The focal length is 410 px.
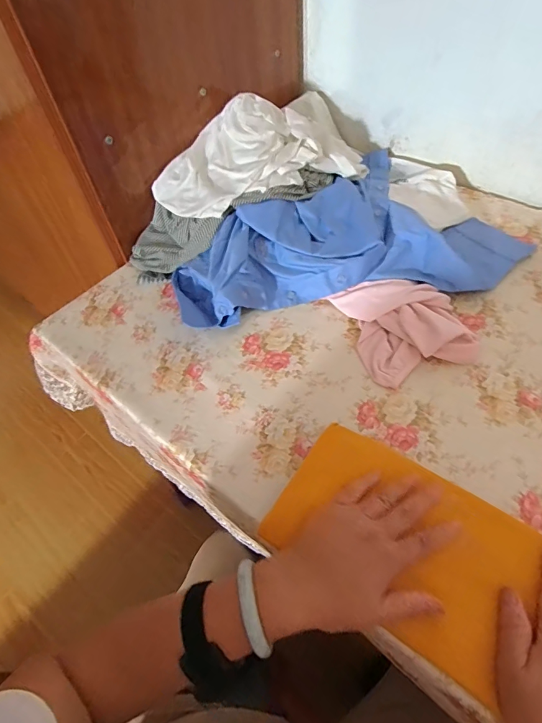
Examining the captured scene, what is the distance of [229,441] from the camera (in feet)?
1.607

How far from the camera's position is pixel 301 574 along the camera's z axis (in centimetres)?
34.9

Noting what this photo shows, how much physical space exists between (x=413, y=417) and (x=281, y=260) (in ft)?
1.017

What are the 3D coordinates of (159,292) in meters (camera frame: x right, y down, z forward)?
(-0.180, -0.111, 0.660)

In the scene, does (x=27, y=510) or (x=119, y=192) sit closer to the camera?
(x=119, y=192)

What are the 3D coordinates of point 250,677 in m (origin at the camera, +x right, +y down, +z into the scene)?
(-0.051, 0.803, 1.038)

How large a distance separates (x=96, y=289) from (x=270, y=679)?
1061 mm

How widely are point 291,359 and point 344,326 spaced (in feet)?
0.303

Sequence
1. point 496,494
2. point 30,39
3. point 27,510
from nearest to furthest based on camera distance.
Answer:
point 496,494, point 30,39, point 27,510

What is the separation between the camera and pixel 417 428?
1.555 feet

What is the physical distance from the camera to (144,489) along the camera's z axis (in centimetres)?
126.9

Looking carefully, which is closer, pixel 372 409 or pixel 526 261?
pixel 372 409

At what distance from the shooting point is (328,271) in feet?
1.950

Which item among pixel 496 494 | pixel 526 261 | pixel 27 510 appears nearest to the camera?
pixel 496 494

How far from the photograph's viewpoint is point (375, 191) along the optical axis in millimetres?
684

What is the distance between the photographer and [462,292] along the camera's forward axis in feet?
1.943

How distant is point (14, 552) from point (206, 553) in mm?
864

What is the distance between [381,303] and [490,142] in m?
0.414

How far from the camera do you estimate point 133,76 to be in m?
0.578

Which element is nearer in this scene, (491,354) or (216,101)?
(491,354)

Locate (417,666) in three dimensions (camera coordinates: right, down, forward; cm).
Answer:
(12.5, 26.0, 34.9)

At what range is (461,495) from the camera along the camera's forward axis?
0.405 m

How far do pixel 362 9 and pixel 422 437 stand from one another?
2.437ft
